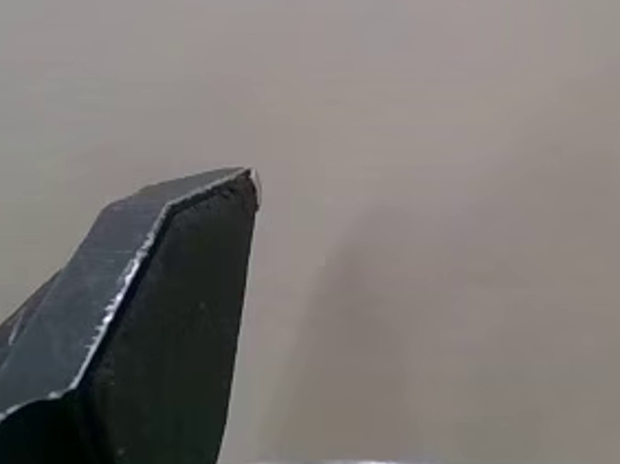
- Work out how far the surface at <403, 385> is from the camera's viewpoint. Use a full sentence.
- Looking through the camera, the surface at <403, 385> is about 0.113 meters away.
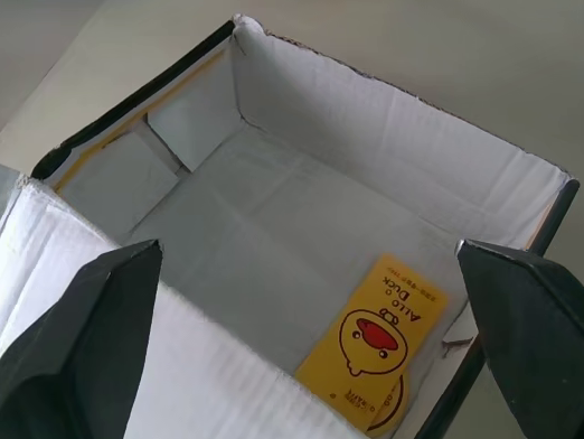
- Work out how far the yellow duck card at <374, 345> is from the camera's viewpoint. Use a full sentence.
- Looking through the camera, the yellow duck card at <374, 345> is about 0.195 meters away.
